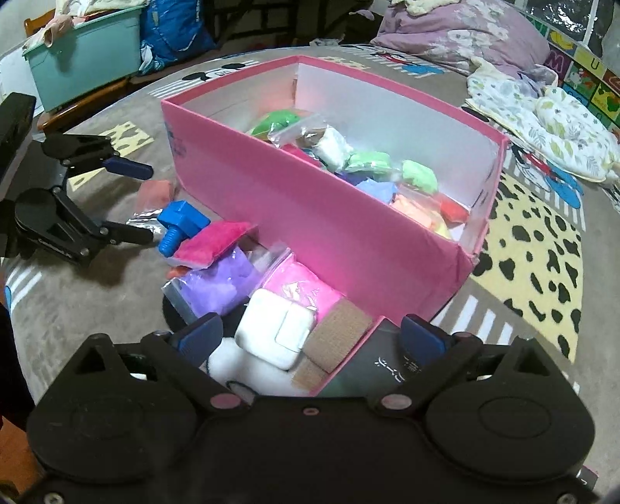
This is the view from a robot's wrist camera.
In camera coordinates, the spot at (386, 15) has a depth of 927 millimeters.
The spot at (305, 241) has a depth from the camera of 202 millimeters.
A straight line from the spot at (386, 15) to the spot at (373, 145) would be 1109 millimeters long.
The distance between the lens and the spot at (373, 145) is 341 millimeters.
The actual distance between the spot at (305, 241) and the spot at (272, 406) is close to 152 millimeters.
